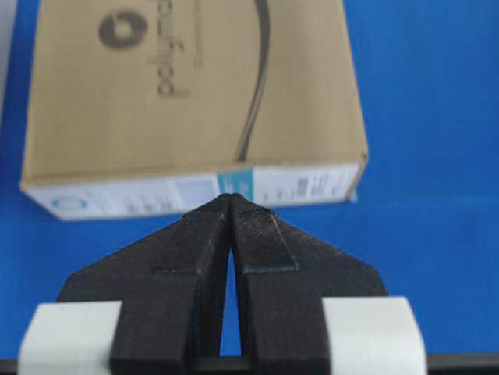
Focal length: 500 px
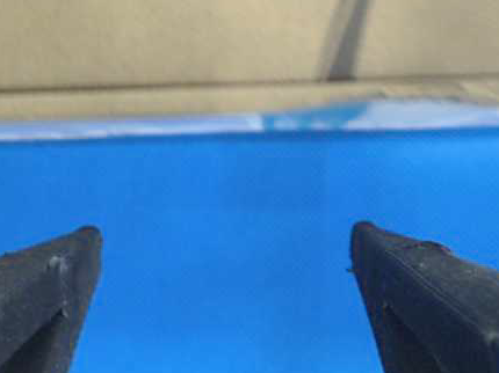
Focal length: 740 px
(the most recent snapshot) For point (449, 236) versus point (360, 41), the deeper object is point (449, 236).
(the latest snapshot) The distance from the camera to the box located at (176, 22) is 143 millimeters.
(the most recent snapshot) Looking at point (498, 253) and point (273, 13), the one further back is point (498, 253).
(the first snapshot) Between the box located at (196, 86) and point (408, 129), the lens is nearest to the box located at (196, 86).
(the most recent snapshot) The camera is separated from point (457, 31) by 140 millimeters.
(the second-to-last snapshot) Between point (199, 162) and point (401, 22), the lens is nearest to point (199, 162).
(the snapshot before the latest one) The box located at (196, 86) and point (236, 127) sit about 36 millimeters from each other.
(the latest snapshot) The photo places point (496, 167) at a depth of 197 millimeters.
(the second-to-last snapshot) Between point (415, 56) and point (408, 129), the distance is 60 millimeters.
